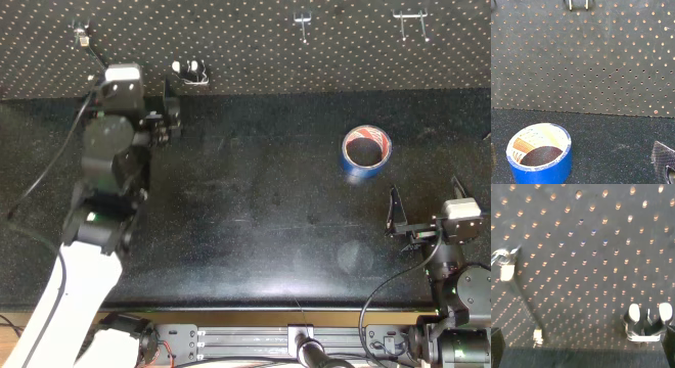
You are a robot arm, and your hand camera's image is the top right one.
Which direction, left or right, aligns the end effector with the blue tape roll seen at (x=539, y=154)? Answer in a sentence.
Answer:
Relative to the end effector, the blue tape roll seen at (x=539, y=154) falls on the left.
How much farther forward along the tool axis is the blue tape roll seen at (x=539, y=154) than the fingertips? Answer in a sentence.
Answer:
The forward distance from the fingertips along the tool axis to the blue tape roll seen at (x=539, y=154) is 5 inches.
